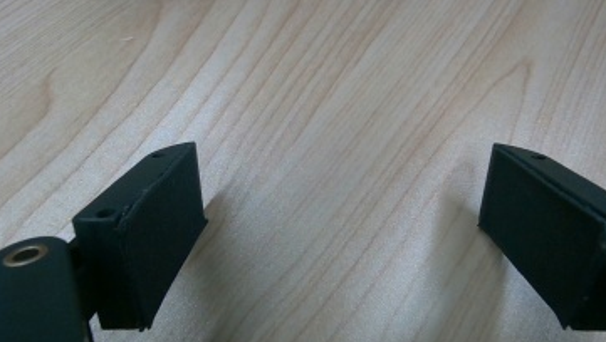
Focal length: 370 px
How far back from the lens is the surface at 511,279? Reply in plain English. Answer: Seen from the camera, the surface at 511,279 lies at a depth of 9.5 cm.
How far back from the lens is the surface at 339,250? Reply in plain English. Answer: Seen from the camera, the surface at 339,250 lies at a depth of 9.9 cm.
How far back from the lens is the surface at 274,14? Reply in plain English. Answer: Seen from the camera, the surface at 274,14 lies at a depth of 13.7 cm.
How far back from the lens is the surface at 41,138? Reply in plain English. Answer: Seen from the camera, the surface at 41,138 lies at a depth of 11.6 cm.
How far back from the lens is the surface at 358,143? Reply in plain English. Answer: Seen from the camera, the surface at 358,143 lies at a depth of 11.3 cm.
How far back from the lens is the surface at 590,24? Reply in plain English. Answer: Seen from the camera, the surface at 590,24 lies at a depth of 13.3 cm.
